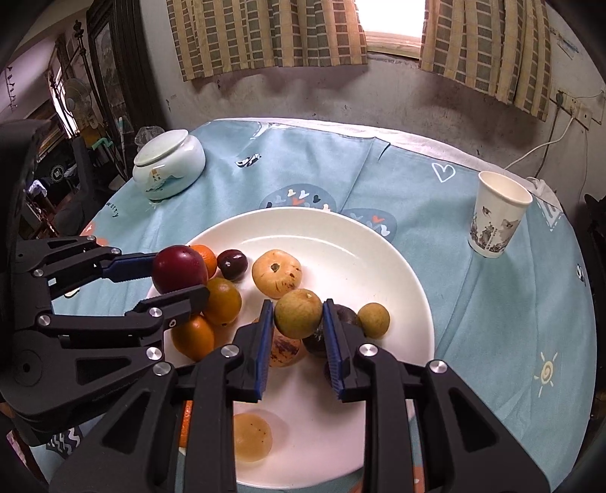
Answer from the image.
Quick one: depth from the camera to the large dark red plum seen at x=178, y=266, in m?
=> 0.135 m
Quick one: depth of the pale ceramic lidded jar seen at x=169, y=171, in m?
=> 0.305 m
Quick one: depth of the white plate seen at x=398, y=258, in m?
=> 0.190 m
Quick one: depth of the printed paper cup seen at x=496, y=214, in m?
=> 0.172 m
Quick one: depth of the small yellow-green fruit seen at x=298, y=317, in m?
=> 0.106 m
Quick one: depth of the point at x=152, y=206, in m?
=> 0.342 m
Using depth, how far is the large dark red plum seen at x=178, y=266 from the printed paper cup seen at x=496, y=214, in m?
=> 0.284 m
